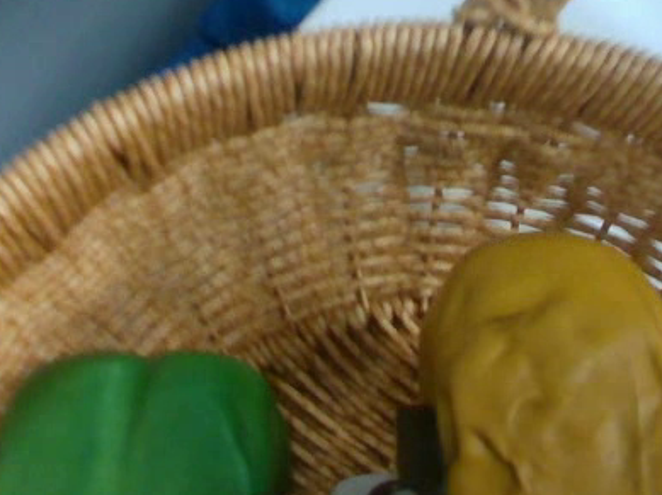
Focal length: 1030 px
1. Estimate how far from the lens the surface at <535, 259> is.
About 168mm
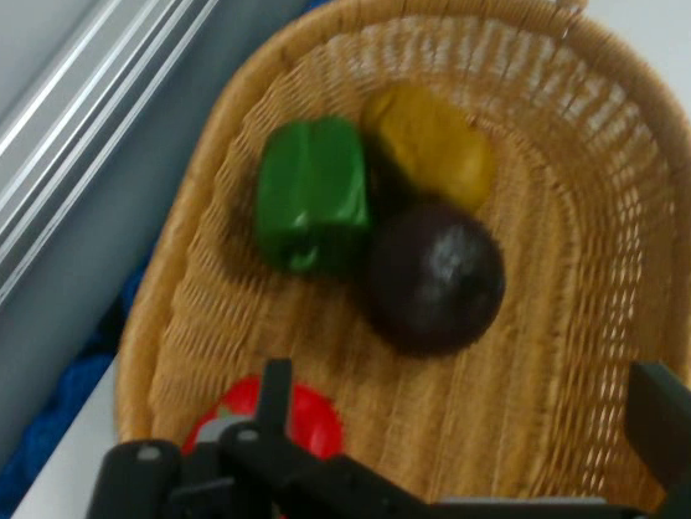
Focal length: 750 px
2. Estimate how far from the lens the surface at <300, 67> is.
About 449mm
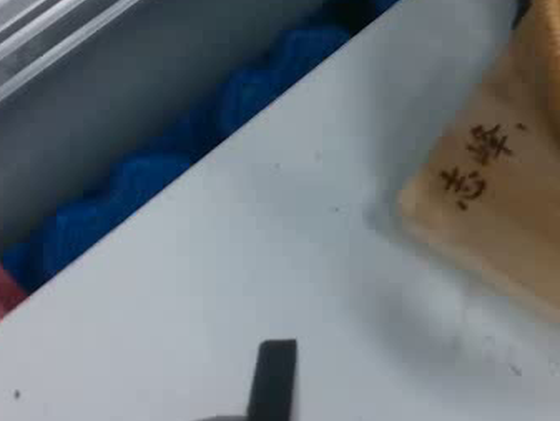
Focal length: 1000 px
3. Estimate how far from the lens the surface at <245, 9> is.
About 641mm
